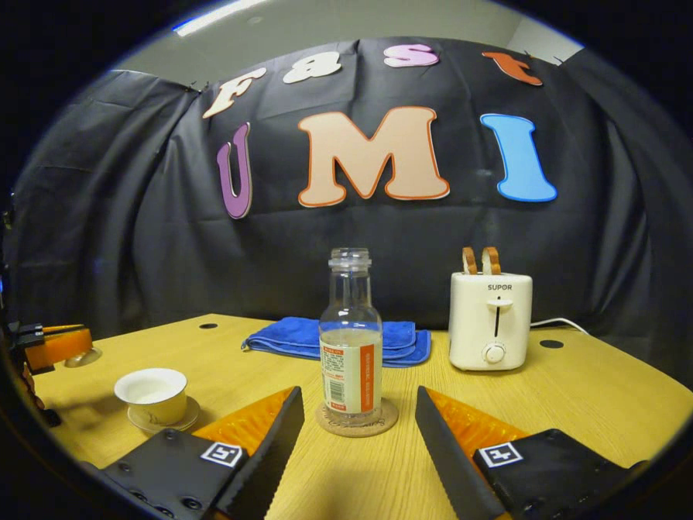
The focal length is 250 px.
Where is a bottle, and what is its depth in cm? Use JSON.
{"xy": [349, 320], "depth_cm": 20.6}
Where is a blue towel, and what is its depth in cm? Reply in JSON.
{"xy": [290, 338], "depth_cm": 48.2}
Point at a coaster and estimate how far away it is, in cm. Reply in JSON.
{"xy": [373, 428], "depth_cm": 20.9}
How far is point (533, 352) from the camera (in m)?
0.373
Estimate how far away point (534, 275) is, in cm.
48.4
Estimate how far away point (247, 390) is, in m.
0.287
